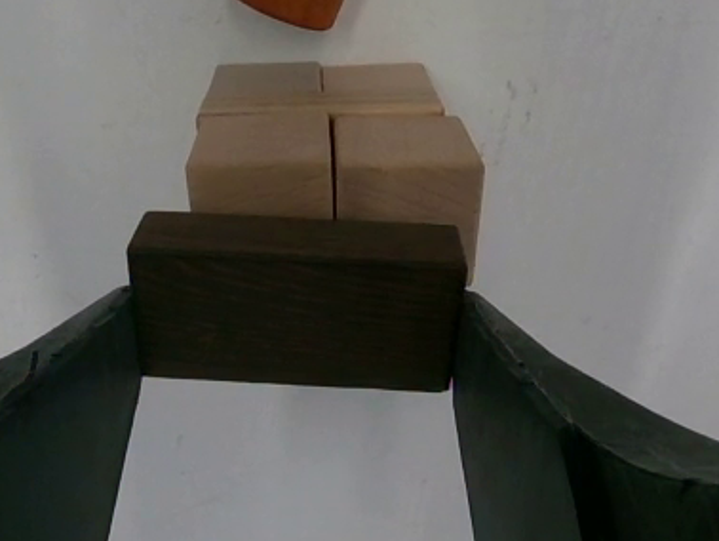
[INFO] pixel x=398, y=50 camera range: 212 mm
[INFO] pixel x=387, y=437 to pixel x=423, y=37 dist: 151 mm
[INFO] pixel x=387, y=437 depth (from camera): 289 mm
